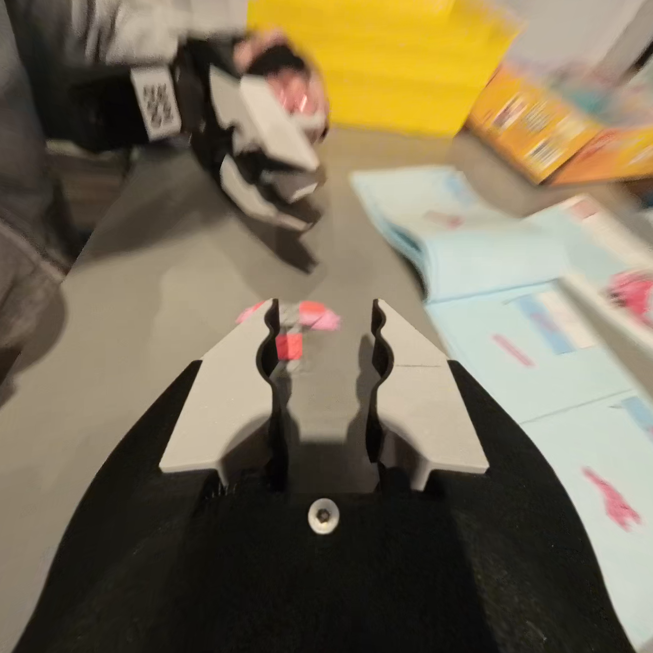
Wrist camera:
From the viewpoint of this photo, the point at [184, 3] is seventy inches away.
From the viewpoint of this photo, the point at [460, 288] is eight inches away.
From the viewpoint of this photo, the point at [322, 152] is thirteen inches away.
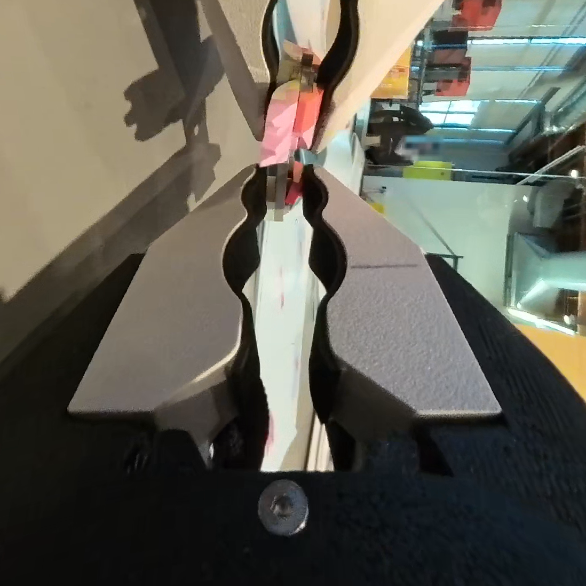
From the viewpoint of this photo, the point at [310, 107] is four inches away.
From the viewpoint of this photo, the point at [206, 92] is six inches away.
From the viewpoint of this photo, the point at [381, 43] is four inches away.
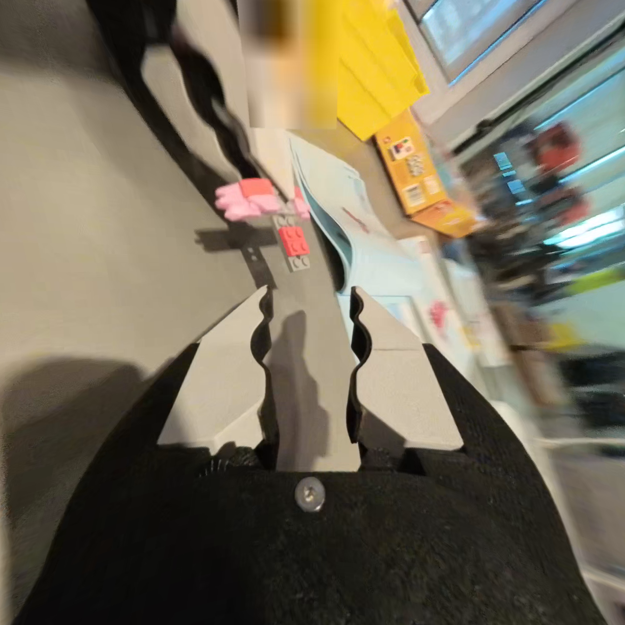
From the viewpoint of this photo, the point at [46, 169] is five inches away.
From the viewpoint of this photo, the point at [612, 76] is one hundred twelve inches away.
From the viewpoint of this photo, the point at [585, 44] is eighty-five inches away.
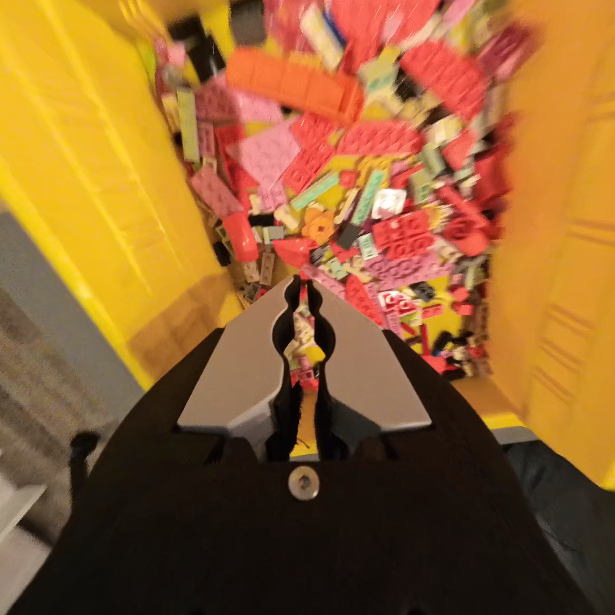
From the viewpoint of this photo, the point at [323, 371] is three inches away.
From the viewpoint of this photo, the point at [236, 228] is six inches away.
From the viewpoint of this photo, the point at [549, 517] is fourteen inches away.
